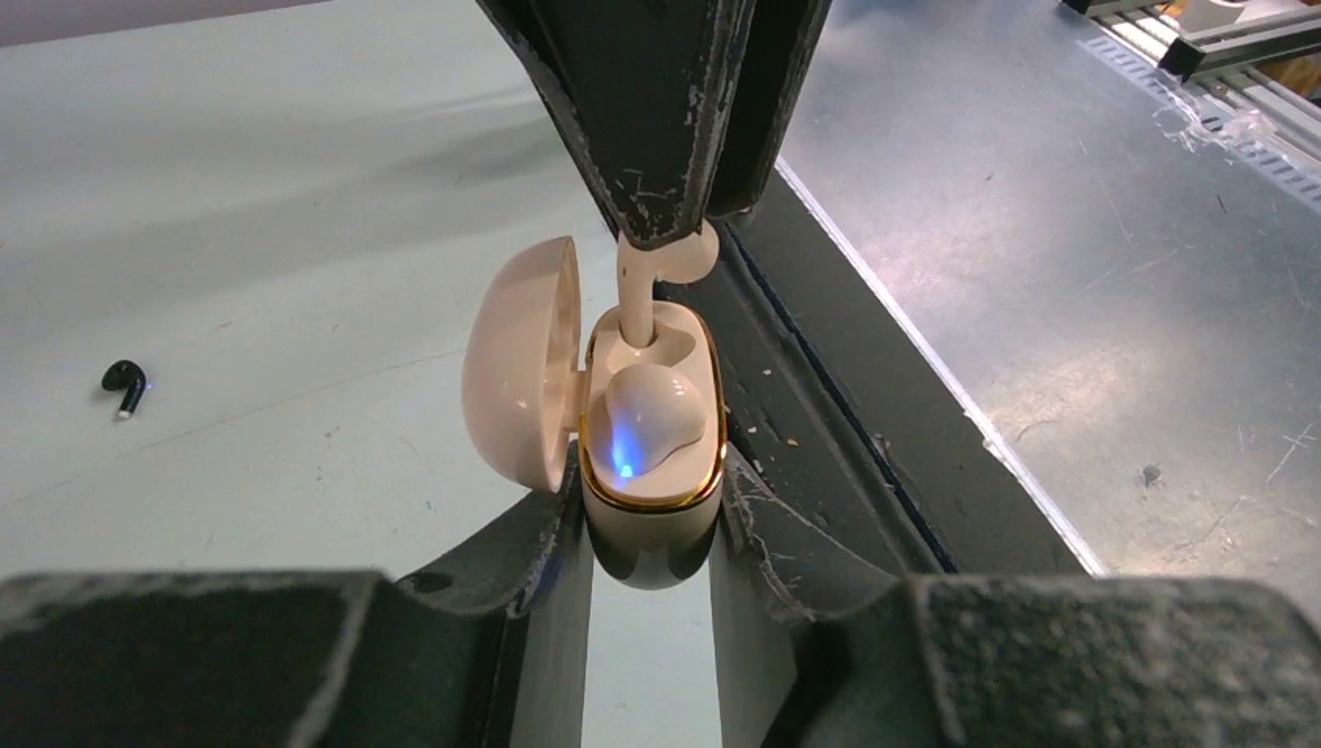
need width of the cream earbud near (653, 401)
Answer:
1.4 centimeters
